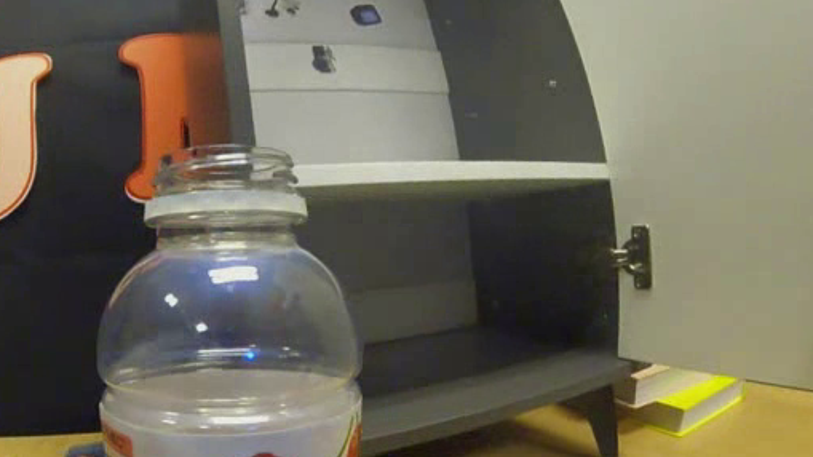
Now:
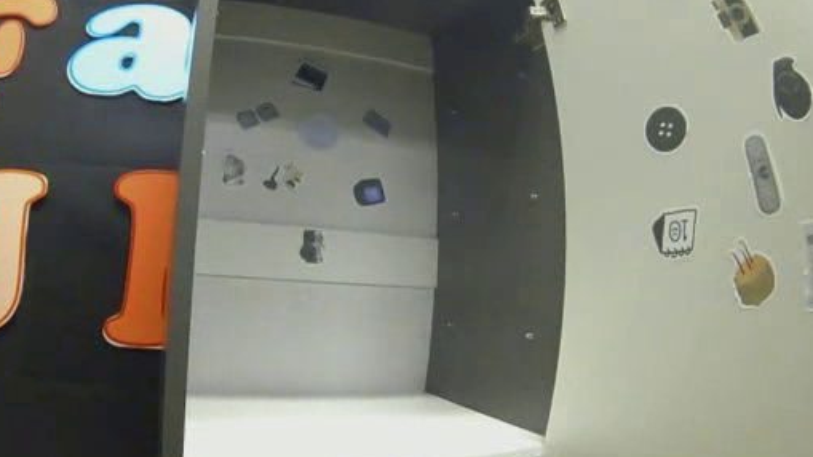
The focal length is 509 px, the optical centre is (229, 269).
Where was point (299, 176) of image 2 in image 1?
[297, 5]
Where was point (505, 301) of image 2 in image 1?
[521, 71]
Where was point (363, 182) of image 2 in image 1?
[358, 8]
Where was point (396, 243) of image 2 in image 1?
[402, 55]
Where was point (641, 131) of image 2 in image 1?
out of view
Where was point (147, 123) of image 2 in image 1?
[140, 2]
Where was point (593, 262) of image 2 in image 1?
out of view
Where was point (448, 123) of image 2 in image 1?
out of view
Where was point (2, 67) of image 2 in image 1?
out of view
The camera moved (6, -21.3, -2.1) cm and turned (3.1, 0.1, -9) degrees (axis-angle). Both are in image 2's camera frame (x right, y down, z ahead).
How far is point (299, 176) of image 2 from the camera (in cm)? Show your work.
Match in image 1: (297, 5)
Lens distortion: too large to triangulate
Depth by eye ≈ 65.0 cm
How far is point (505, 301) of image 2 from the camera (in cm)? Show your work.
Match in image 1: (521, 71)
Lens distortion: too large to triangulate
Depth by eye ≈ 50.4 cm
